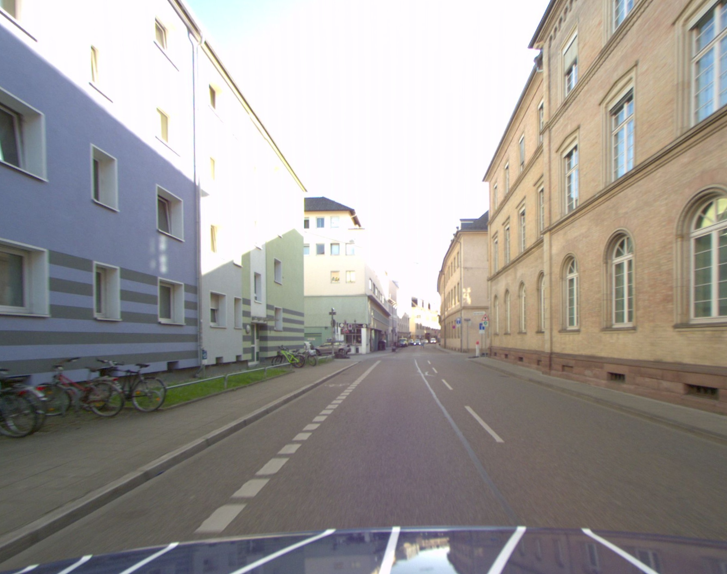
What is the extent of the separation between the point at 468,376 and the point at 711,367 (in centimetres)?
993

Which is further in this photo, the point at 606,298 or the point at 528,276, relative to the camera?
the point at 528,276

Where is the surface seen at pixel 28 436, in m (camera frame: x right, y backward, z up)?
(-4.86, -5.62, -2.22)

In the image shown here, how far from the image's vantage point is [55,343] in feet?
27.2

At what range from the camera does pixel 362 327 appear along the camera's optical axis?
1640 inches

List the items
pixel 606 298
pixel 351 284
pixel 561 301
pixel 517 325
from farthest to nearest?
pixel 351 284 → pixel 517 325 → pixel 561 301 → pixel 606 298

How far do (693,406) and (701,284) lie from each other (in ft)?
9.07

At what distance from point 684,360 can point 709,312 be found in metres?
1.23

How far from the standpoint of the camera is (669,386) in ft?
25.2

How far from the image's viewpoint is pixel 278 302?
21739 mm

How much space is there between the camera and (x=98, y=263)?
963 centimetres

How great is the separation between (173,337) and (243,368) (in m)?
5.45

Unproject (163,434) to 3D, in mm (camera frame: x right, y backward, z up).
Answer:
(-3427, -6410, -2573)

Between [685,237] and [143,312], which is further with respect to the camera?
[143,312]

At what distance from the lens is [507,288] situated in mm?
22464

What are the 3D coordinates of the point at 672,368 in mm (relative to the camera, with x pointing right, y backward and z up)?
(7193, -7785, -1858)

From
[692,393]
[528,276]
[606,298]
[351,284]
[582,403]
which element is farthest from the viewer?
[351,284]

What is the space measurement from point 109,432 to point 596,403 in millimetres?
10611

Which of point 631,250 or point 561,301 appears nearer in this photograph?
point 631,250

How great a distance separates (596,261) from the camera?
11.3m

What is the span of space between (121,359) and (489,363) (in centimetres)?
1897

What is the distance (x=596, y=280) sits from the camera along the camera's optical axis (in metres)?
11.2

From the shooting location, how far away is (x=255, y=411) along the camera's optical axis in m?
8.46
